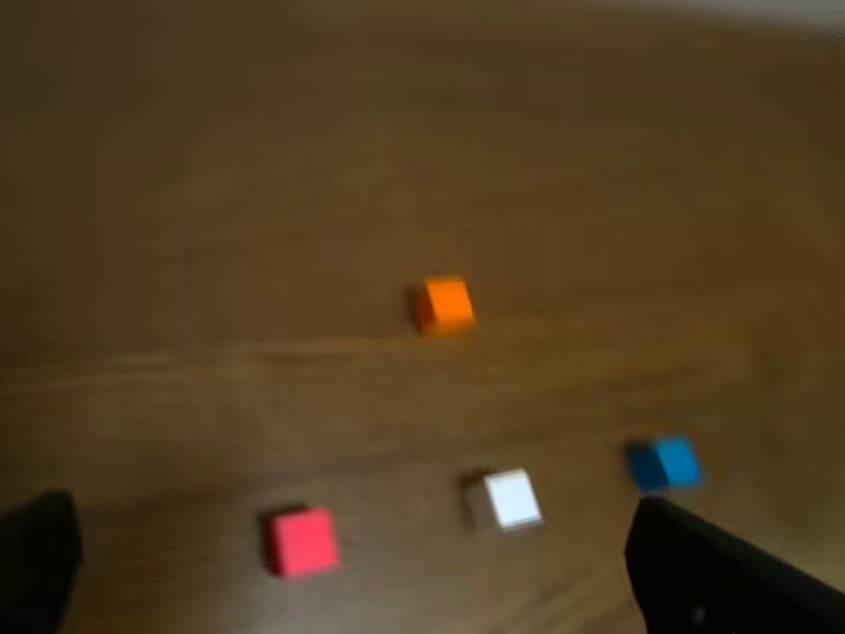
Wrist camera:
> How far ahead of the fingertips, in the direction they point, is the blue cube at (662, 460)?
about 22.0 cm
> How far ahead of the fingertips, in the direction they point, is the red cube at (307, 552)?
about 12.7 cm
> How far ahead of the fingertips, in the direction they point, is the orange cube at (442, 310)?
about 25.6 cm
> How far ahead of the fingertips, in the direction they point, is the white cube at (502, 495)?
about 16.8 cm
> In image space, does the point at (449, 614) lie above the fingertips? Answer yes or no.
no
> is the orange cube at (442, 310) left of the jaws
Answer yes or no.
no
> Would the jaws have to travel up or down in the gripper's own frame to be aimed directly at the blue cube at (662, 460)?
down
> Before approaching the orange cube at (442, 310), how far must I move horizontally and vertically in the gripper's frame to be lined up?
4.4 cm right, 8.2 cm down
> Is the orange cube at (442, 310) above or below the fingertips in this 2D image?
above
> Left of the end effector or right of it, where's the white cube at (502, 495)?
right
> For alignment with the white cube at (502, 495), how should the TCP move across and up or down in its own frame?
7.4 cm right, 15.0 cm down
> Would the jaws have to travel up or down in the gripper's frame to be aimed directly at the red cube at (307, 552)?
down
